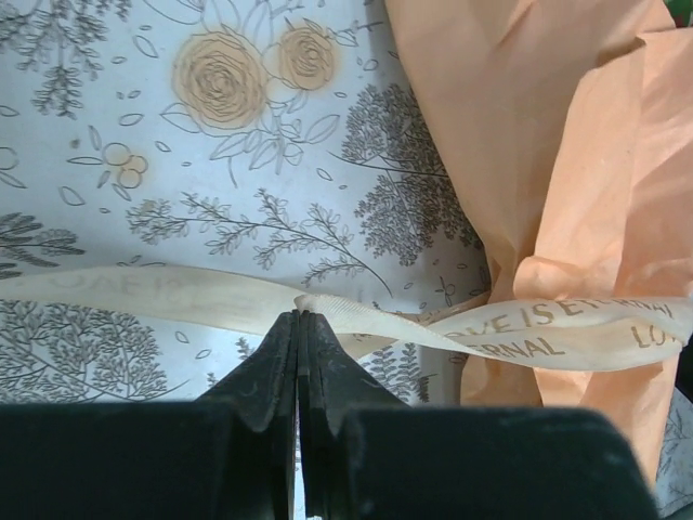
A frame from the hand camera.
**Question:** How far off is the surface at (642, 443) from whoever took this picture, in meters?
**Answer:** around 0.259 m

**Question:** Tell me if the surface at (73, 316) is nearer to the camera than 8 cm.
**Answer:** no

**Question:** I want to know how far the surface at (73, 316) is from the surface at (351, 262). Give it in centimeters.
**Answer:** around 12.3 cm

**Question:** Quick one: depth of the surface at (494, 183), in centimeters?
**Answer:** around 20.0 cm

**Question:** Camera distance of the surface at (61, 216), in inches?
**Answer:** around 6.4 in

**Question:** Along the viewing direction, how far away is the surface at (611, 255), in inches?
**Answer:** around 8.4 in

